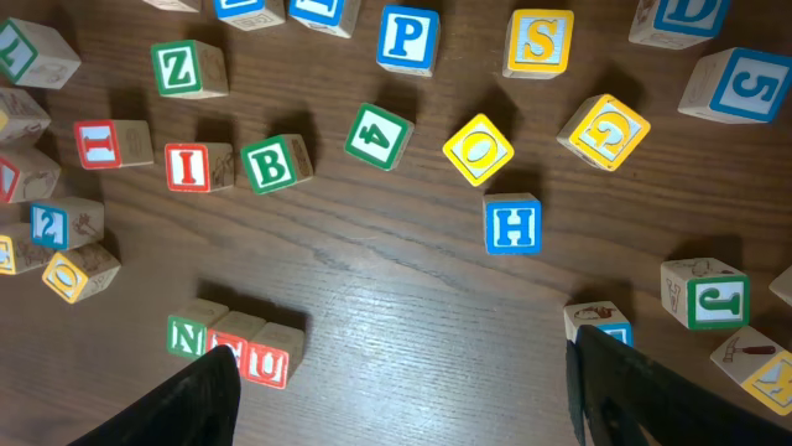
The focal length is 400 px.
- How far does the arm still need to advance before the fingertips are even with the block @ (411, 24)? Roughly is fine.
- 16 centimeters
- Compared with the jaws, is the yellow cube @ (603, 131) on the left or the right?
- Right
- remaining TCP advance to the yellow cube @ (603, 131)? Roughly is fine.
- 14 centimeters
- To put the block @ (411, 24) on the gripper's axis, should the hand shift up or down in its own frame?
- Up
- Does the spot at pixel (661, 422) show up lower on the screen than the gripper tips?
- Yes
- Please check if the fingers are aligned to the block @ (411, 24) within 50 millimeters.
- No
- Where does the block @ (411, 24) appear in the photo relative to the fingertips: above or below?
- Above
